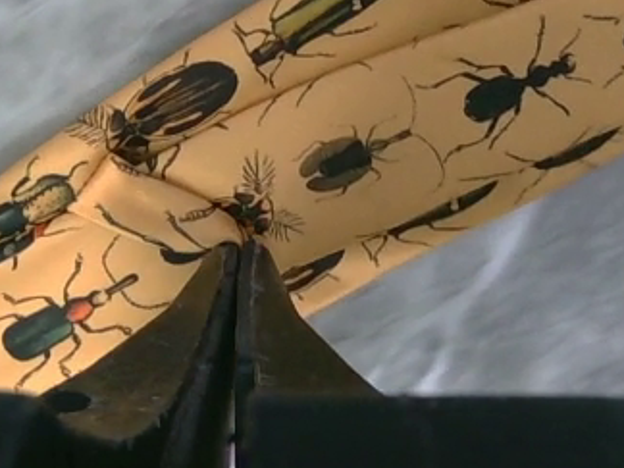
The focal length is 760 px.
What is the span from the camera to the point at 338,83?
0.147 meters

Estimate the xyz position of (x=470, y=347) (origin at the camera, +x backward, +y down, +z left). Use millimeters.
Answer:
(-189, 27, -38)

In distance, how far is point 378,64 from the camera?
0.481ft

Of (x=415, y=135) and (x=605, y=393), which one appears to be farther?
(x=605, y=393)

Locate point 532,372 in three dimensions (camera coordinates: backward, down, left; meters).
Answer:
(-0.197, 0.034, -0.055)

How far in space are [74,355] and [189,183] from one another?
0.044 meters

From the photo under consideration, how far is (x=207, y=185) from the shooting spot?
15.0 cm

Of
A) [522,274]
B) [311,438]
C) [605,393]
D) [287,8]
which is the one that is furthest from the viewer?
[605,393]

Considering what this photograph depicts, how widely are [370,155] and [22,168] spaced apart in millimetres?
69

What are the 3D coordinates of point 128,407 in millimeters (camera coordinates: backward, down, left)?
(-74, 17, 18)

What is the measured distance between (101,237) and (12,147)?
2.5 cm

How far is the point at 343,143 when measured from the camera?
0.152m

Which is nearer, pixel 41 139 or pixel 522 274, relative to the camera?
pixel 41 139

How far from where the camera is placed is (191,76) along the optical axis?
141 millimetres

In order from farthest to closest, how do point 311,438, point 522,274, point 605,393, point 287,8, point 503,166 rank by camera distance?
point 605,393 > point 522,274 > point 503,166 > point 287,8 > point 311,438

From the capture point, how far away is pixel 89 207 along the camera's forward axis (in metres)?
0.147

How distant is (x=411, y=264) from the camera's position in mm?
174

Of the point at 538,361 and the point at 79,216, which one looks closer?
the point at 79,216

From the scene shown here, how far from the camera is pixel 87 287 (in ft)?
0.500

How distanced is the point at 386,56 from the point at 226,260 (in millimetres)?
50

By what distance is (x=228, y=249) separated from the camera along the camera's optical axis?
144 mm

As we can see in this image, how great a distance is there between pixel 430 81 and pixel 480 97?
0.037 ft

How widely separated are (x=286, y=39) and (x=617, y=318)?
0.369 ft
